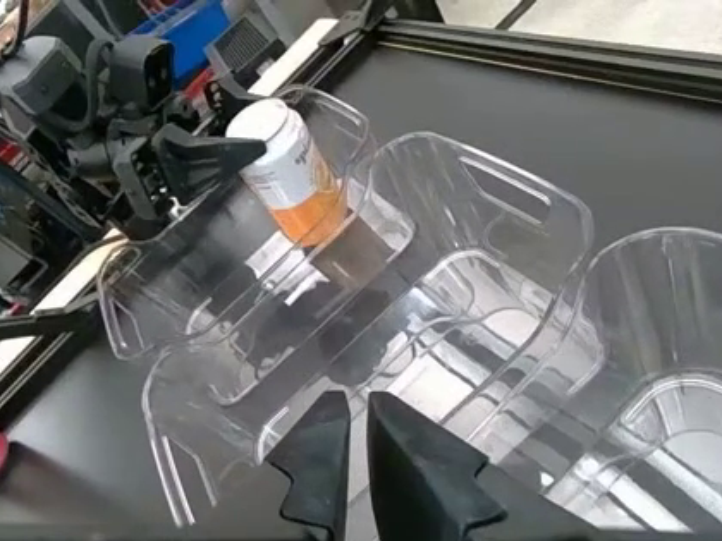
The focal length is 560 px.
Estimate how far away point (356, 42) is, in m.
0.669
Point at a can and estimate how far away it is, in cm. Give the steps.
Position in the image: (289, 169)
Edge pixels: (246, 107), (329, 239)
Span in pixels = √((329 − 246)² + (239 − 107)²) = 156 px
Real span ≈ 12.9 cm
Distance = focal length × real span ÷ span in pixels = 560 × 12.9 ÷ 156 = 46.3 cm
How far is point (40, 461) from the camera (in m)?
0.588
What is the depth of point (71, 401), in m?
0.620
